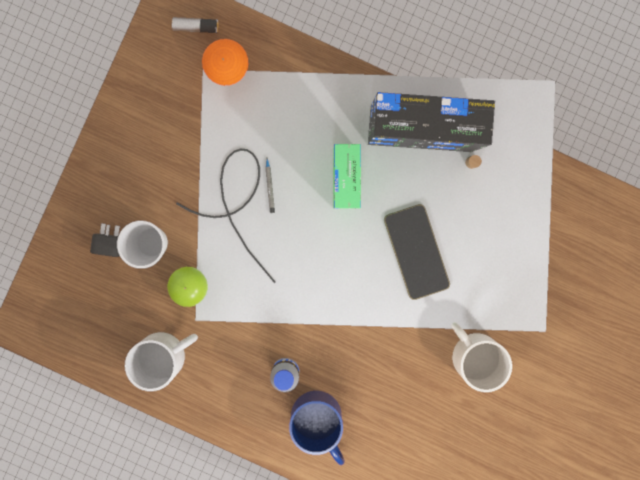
Query: Range to the cup at <141, 244>?
(A) 10.1 feet
(B) 17.7 feet
(C) 30.9 feet
(D) 5.8 feet
Result: D
Query: Estimate the distance from the camera to pixel <303, 397>.
(A) 5.7 feet
(B) 2.7 feet
(C) 3.9 feet
(D) 8.3 feet
Result: A
Query: Compute the depth of the battery at <195, 25> in camera coordinates.
(A) 19.8 feet
(B) 37.1 feet
(C) 10.6 feet
(D) 5.7 feet
Result: D
Query: depth from camera for pixel <402, 110>
(A) 5.1 feet
(B) 20.3 feet
(C) 8.1 feet
(D) 12.8 feet
Result: A
Query: depth of pixel <5, 183>
(A) 18.7 feet
(B) 28.7 feet
(C) 7.9 feet
(D) 12.1 feet
Result: C
Query: Which of these two is further from the camera: the box at <431, 122>, pixel <429, 72>?
(A) pixel <429, 72>
(B) the box at <431, 122>
Result: A
Query: Checking: how far is pixel <406, 256> from my camera right now?
(A) 5.8 feet
(B) 22.6 feet
(C) 11.4 feet
Result: A
Query: Camera-to-pixel <210, 61> range?
(A) 5.6 feet
(B) 11.3 feet
Result: A
